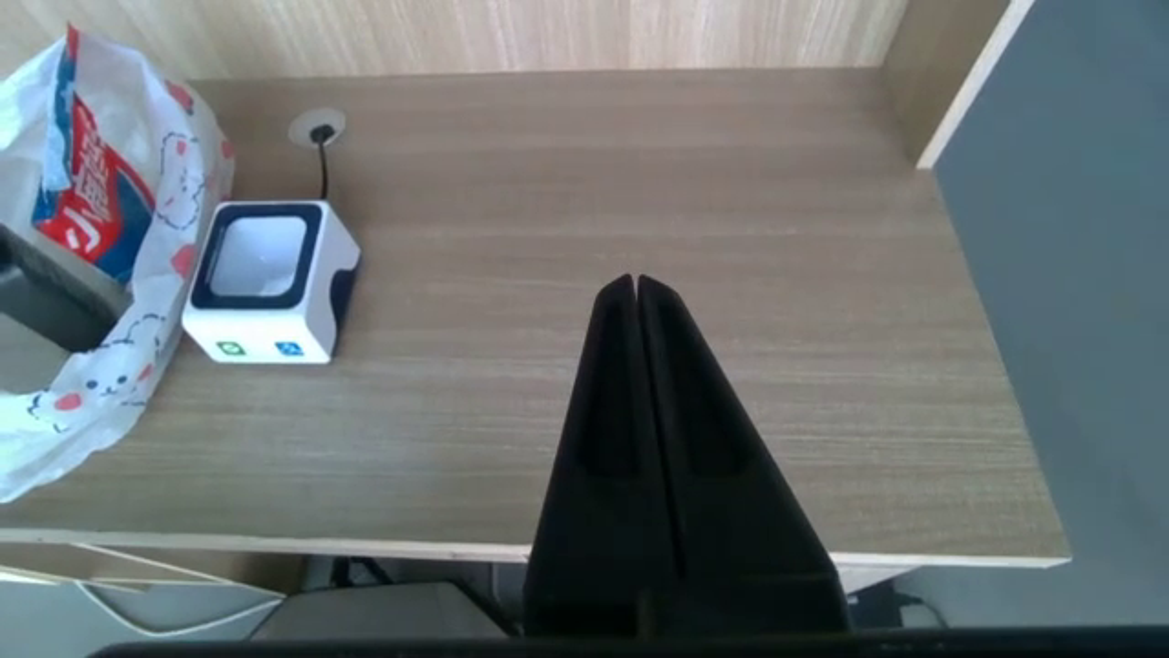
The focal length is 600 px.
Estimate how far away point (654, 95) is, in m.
0.612
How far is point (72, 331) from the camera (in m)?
0.449
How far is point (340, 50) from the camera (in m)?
0.617
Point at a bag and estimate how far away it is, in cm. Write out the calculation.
Pixel: (115, 148)
Edges: (116, 46), (116, 441)
Apparent size = 441 - 46 = 395 px
Real size ~ 28.3 cm
Depth = focal length * real size / apparent size = 600 * 28.3 / 395 = 43.0 cm
